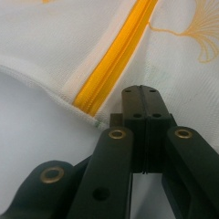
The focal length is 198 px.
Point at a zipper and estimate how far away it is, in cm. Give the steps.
Position in the image: (115, 59)
Opposite edges: (108, 48), (128, 61)
Span in pixels = sqrt((128 - 108)^2 + (61 - 48)^2) = 24 px
Actual span: about 1.3 cm
Depth = focal length * actual span / span in pixels = 198 * 1.3 / 24 = 10.7 cm
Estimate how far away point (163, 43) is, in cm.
12.1
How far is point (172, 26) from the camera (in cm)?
12.8
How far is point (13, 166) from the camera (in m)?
0.097
